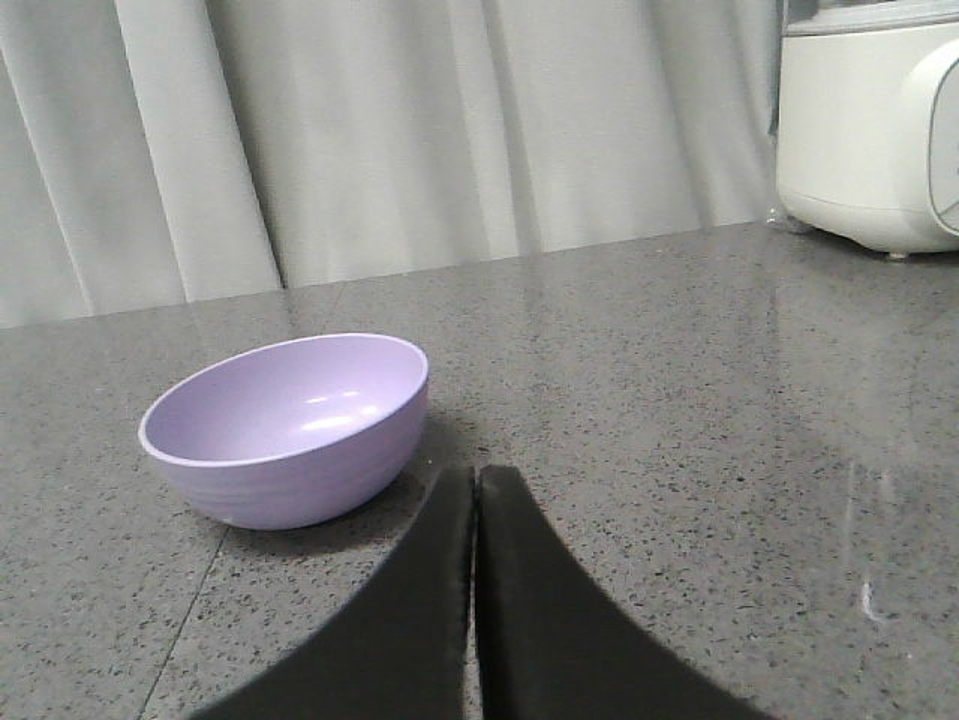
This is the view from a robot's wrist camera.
Prompt: Estimate how far from the lens the lavender bowl near <288, 434> is. [inches]
Response: about 15.7 inches

Prompt: Sideways distance, fingertips to the lavender bowl near <288, 434>, in inches?
Response: left: 3.9 inches

